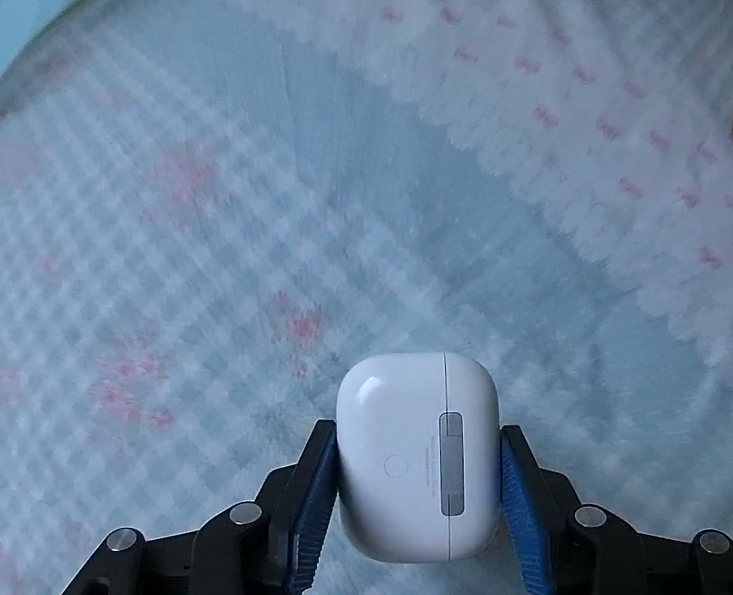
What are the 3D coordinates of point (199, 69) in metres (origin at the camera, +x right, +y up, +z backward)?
(-0.105, 0.139, -0.224)

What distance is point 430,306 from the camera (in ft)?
0.57

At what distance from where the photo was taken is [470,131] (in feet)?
0.65

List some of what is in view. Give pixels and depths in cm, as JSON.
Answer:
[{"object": "earbud case", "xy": [417, 458], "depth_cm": 9.2}, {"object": "bed", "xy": [490, 192], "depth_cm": 18.7}]

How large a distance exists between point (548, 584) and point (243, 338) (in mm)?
146

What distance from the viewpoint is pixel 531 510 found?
0.240 ft

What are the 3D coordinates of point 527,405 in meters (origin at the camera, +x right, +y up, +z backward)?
(0.064, -0.043, -0.159)

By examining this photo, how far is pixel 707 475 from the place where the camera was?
14.1 cm

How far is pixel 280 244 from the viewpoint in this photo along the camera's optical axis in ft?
0.61

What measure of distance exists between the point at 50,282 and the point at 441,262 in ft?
0.67

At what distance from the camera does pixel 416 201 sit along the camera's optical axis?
18.7 centimetres

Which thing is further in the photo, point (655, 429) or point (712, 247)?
point (712, 247)

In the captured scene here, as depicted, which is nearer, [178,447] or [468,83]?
[178,447]

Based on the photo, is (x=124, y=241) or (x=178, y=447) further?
(x=124, y=241)

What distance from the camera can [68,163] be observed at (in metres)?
0.21

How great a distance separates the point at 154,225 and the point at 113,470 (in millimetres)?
115

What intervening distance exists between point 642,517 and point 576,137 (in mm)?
188

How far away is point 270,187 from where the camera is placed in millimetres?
194
